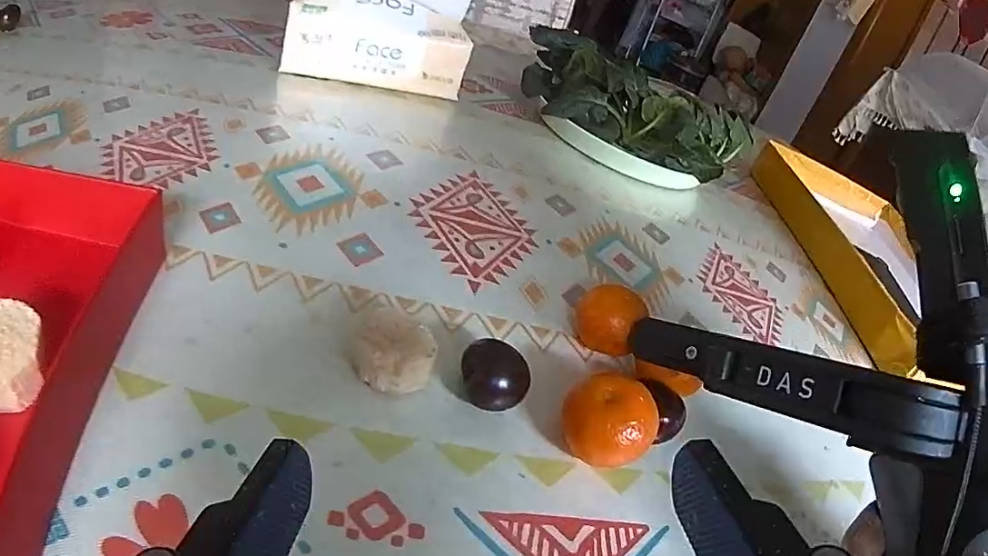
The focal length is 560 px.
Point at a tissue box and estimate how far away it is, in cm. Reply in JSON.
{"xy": [386, 41], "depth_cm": 36.1}
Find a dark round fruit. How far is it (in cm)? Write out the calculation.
Position in the image: (492, 370)
Edges: (496, 339), (496, 411)
Span in the image = 411 − 339 = 72 px
Actual span ≈ 2.6 cm
Distance = focal length × actual span / span in the image = 560 × 2.6 / 72 = 20.2 cm
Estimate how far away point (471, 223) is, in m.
0.30
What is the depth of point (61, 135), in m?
0.24
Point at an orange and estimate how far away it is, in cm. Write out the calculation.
Position in the image: (608, 414)
Edges: (563, 431), (657, 407)
Span in the image = √((657 − 563)² + (431 − 407)²) = 97 px
Actual span ≈ 3.5 cm
Distance = focal length × actual span / span in the image = 560 × 3.5 / 97 = 20.2 cm
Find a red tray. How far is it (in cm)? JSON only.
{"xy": [74, 246], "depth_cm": 19.0}
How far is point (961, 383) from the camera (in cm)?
11.5
